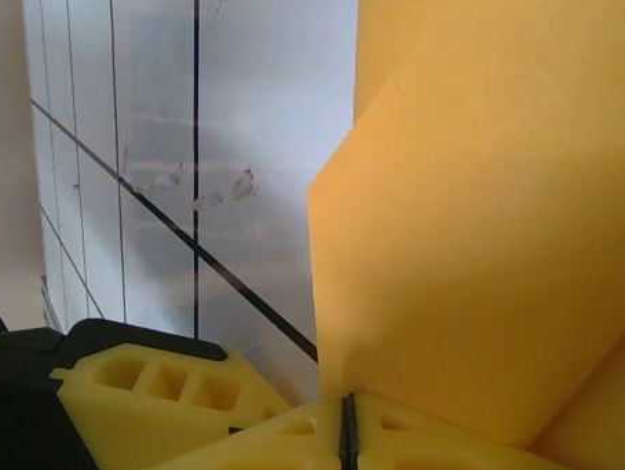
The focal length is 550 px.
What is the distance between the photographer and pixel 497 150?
0.205 ft

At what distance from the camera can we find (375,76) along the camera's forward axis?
9.4 centimetres

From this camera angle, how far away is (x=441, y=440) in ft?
0.236

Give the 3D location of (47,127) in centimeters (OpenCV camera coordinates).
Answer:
(-21.3, -8.7, 44.4)

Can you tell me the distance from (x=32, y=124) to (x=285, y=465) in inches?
21.37

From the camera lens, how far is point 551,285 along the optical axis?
0.206 feet

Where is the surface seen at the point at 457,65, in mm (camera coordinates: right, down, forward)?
(17, -20, 64)

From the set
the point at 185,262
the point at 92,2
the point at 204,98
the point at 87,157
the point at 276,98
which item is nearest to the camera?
the point at 276,98

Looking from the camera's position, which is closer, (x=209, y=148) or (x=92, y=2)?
(x=209, y=148)

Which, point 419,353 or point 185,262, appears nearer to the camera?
point 419,353

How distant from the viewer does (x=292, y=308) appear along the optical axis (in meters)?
0.134

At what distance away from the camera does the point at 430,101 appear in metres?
0.068

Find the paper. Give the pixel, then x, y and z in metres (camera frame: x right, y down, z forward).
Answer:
[545, 190], at (0.026, -0.005, 0.060)

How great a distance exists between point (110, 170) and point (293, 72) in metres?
0.184

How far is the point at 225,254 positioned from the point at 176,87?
0.197 feet

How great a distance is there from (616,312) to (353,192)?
0.038m

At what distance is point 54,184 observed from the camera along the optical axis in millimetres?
444

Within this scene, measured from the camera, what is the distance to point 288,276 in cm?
13.4
